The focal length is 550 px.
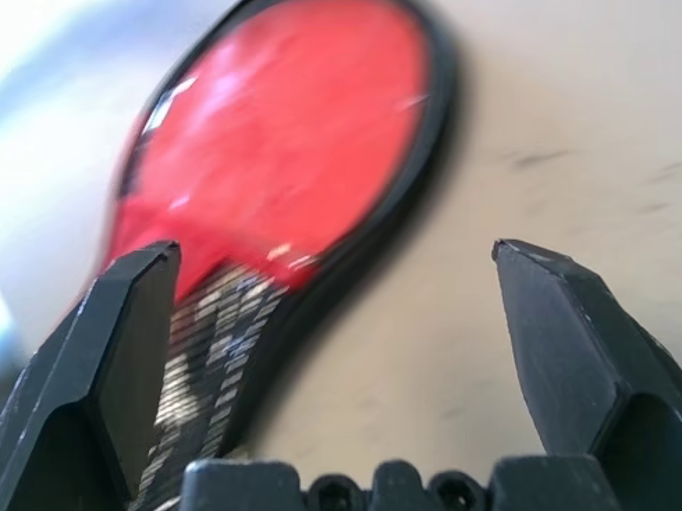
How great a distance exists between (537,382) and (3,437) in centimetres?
8.8

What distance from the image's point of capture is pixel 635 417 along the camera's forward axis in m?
0.079

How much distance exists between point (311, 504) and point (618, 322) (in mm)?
56

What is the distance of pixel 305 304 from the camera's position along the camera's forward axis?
219mm

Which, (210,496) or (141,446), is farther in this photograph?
(141,446)

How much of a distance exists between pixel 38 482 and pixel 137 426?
0.025 m

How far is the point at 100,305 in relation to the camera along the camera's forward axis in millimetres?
93

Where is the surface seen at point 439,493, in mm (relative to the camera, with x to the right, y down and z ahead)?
(11, 28, 66)

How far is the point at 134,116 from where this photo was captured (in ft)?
1.103

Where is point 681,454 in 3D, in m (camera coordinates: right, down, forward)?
(0.042, 0.025, 0.073)

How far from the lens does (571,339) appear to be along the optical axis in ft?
0.300

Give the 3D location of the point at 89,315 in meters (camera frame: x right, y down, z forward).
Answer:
(-0.043, 0.010, 0.091)

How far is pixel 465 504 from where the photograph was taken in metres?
0.067

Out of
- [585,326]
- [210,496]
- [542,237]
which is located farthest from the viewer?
[542,237]

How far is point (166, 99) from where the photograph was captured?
0.306 meters

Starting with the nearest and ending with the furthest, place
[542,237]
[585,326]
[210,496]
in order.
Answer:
[210,496] < [585,326] < [542,237]

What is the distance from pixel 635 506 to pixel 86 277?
0.924 ft

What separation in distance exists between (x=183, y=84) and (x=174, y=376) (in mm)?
172

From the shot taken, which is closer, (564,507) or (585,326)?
(564,507)

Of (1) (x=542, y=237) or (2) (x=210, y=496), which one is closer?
(2) (x=210, y=496)

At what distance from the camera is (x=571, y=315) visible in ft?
0.302

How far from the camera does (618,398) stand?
0.254 feet
